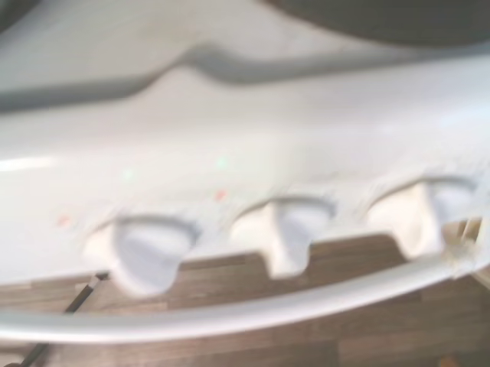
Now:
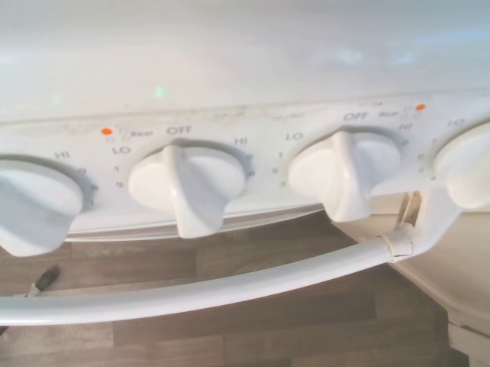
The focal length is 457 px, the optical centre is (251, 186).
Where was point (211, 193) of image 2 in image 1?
[302, 236]
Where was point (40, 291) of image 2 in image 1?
[100, 280]
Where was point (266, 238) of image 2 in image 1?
hidden
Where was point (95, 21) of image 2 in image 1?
[218, 117]
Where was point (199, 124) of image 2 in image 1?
[295, 184]
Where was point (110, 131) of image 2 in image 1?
[222, 194]
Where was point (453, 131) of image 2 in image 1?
out of view
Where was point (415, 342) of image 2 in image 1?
[461, 323]
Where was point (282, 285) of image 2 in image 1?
[352, 298]
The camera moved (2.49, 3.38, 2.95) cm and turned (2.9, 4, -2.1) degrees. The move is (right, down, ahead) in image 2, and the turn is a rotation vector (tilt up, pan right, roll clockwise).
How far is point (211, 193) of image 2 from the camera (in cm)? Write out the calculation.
Match in image 1: (302, 236)
Lens distortion: small
Corrected for the turn = (302, 236) rotated by (-2.9, -4, 2.1) degrees = (268, 260)
Disparity in y = 260 − 193 = 67 px
Pixels from centre = 260 − 186 = 74 px
Depth = (focal length × move down − pixels from centre × move ahead) ÷ disparity = (457 × 3.38 − 74 × 2.95) ÷ 67 = (1544.66 − 218.3) ÷ 67 = 1326.36 ÷ 67 = 19.8 cm
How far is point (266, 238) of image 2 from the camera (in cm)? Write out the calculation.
Match in image 1: hidden, so can't triangulate
Depth by eye ≈ 109.9 cm
